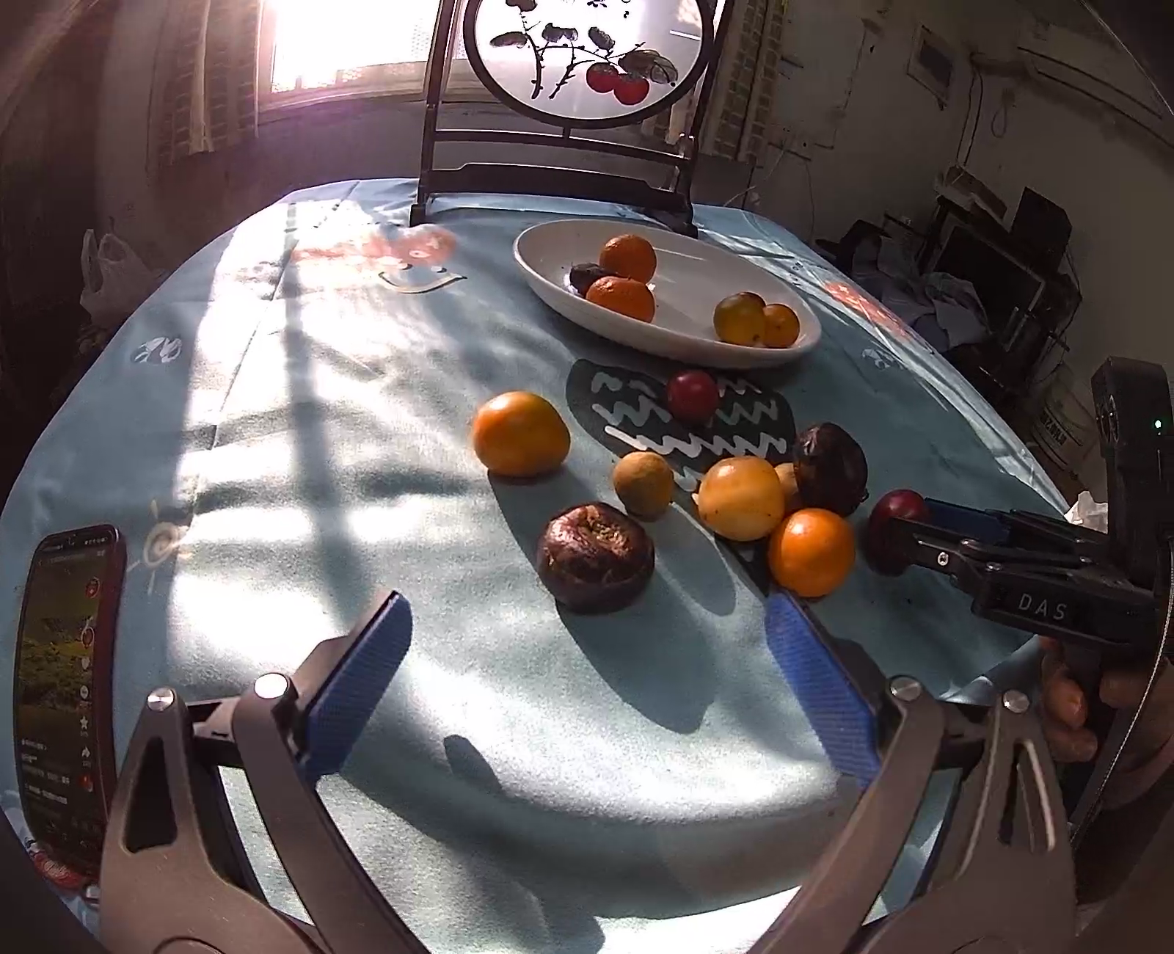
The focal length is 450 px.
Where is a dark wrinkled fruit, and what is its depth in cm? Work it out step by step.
Location: (596, 558)
Edge pixels: (545, 527), (641, 591)
Size in pixels = √((641 - 545)² + (591 - 527)²) = 115 px
Actual size ≈ 4.1 cm
Distance = focal length × actual size / size in pixels = 450 × 4.1 / 115 = 16.0 cm
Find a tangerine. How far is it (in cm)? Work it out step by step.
Location: (519, 432)
Edge pixels: (471, 434), (569, 434)
Size in pixels = 569 - 471 = 98 px
Actual size ≈ 4.2 cm
Distance = focal length × actual size / size in pixels = 450 × 4.2 / 98 = 19.3 cm
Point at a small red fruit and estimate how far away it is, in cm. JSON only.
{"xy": [690, 395], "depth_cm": 23.9}
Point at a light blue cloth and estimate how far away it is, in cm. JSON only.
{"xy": [552, 780], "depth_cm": 11.2}
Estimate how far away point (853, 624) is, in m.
0.168
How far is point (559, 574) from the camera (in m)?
0.150
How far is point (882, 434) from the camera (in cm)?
28.5
